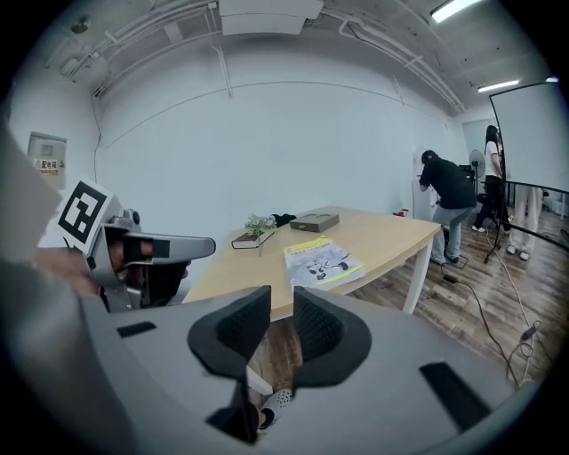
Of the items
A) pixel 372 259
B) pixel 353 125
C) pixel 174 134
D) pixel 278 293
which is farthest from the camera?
pixel 353 125

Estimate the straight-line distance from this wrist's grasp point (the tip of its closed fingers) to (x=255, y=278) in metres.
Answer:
0.326

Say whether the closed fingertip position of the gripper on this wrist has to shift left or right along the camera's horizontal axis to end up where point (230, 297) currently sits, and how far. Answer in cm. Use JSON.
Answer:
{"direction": "left", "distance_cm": 3.0}

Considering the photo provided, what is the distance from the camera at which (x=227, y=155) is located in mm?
1074

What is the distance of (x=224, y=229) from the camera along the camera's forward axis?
1175 millimetres

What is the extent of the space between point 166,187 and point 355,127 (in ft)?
6.925

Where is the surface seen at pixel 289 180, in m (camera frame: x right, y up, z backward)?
(0.046, 0.394, -1.229)

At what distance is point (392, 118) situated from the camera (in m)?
1.385

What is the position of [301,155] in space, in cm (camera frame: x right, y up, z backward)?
(16.7, 65.5, -121.4)

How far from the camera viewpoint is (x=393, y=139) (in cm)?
143.6

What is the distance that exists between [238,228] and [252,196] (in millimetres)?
322

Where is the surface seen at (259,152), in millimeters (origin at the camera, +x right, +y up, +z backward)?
(-230, 638, -1128)

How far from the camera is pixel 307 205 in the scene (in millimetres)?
1309

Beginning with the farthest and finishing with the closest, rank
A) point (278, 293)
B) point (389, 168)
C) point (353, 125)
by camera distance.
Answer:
point (389, 168) > point (353, 125) > point (278, 293)

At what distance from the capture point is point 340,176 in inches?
52.75

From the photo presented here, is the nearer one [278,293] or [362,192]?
[278,293]

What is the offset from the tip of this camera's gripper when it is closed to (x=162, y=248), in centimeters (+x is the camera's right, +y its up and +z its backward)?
(-12.2, 2.6, -0.5)

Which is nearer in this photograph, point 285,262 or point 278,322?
point 285,262

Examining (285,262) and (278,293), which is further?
(285,262)

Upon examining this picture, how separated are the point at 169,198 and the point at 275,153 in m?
1.079

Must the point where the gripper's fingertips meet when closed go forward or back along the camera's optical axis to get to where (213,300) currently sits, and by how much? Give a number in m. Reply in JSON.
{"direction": "back", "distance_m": 0.032}

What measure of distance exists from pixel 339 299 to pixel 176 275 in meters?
0.195

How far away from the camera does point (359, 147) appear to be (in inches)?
52.69

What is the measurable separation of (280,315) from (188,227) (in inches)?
47.90

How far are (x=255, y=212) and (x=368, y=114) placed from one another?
1902 mm

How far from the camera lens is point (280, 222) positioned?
1053 mm

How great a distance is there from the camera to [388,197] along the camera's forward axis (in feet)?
5.078
